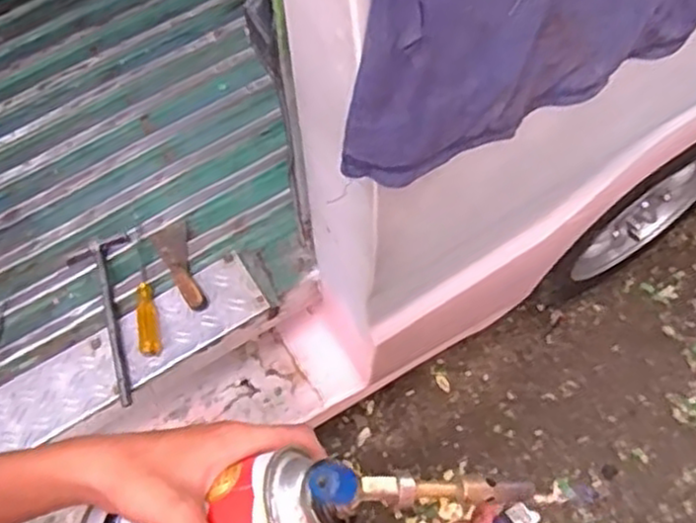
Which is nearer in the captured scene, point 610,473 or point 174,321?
point 174,321

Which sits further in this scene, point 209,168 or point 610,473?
point 610,473

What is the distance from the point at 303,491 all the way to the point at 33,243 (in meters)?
0.803

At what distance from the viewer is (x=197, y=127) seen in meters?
1.134

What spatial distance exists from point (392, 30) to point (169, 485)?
31.5 centimetres

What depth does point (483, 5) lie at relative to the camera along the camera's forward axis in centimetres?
50.1

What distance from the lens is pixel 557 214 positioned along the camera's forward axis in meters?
0.972

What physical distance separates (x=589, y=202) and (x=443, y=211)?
34.3 cm

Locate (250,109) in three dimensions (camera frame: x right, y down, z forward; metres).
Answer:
(-0.158, -0.245, 1.145)

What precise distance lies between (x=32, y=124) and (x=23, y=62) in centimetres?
13.5

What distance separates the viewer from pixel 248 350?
118.3 centimetres

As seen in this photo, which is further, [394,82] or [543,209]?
[543,209]

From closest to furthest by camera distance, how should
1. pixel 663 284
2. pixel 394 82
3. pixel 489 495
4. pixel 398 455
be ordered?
1. pixel 489 495
2. pixel 394 82
3. pixel 398 455
4. pixel 663 284

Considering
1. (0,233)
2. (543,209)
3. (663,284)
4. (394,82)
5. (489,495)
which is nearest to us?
(489,495)

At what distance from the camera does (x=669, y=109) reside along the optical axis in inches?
35.31

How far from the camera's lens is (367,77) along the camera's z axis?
0.496 m

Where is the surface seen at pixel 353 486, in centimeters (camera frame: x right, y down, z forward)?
(0.2, 11.5, 37.1)

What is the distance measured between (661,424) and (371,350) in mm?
836

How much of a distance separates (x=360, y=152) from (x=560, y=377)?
112.0cm

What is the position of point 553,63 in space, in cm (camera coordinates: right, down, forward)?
(16.6, -16.1, 60.2)

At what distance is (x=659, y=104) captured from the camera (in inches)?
34.23

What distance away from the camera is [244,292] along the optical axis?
1.003 metres

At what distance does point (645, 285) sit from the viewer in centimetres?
164.2
